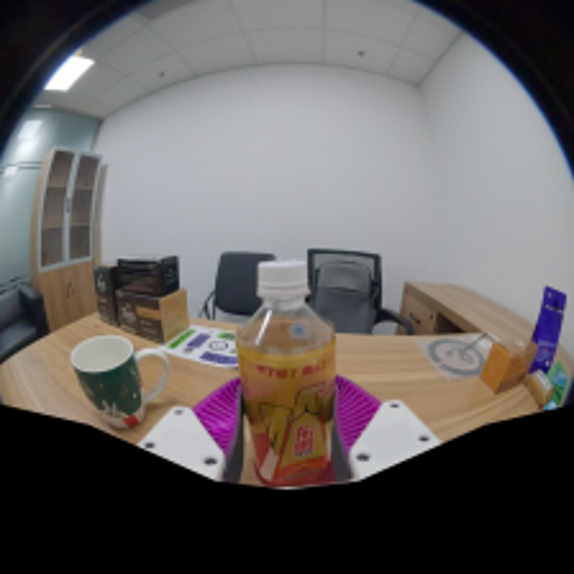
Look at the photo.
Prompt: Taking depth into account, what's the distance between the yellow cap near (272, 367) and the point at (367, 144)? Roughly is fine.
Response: This photo doesn't show any yellow cap.

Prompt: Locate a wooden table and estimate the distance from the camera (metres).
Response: (424, 390), 0.3 meters

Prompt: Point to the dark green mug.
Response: (108, 377)

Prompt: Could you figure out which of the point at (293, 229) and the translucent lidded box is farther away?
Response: I can't spot any translucent lidded box.

